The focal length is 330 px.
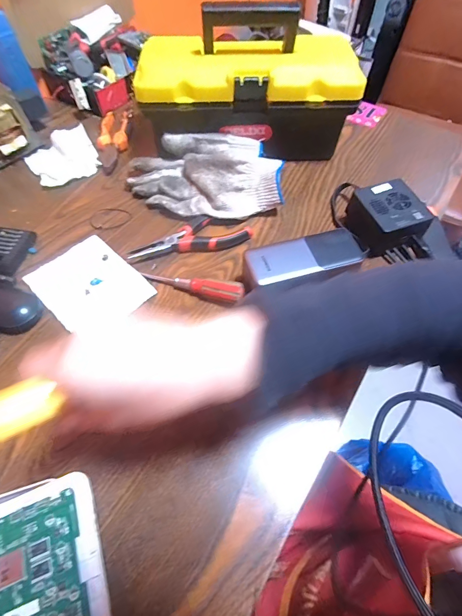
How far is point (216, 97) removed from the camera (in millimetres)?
422

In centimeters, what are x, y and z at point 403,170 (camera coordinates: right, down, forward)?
(26.8, -21.3, 51.4)

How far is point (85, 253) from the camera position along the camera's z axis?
41.7 cm

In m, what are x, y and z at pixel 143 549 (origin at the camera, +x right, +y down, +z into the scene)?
(-0.073, 0.201, 0.276)

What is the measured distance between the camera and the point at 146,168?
472mm

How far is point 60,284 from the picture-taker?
15.36 inches

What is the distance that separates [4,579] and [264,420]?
22.9cm

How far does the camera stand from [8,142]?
18.68 inches

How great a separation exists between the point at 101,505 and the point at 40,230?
33.5cm

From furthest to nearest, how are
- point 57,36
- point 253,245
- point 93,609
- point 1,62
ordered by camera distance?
point 57,36
point 1,62
point 253,245
point 93,609

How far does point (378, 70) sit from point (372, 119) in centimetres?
68.7

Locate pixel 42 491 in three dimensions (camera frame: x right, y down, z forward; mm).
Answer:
(-147, 143, 259)

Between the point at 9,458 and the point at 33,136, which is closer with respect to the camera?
the point at 9,458

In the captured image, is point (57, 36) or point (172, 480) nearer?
point (172, 480)

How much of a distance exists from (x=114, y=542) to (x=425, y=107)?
4.514 feet

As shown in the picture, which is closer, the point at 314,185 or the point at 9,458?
the point at 9,458

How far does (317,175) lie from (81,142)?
14.31 inches

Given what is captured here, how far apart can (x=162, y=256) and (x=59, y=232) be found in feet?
0.47

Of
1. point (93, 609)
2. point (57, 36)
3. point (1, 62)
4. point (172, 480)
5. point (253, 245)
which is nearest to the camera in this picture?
point (93, 609)

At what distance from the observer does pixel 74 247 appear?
0.42 meters

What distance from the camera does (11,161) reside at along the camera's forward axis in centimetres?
49.2

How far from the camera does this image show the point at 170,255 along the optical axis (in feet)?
1.38

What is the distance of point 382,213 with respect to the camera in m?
0.40
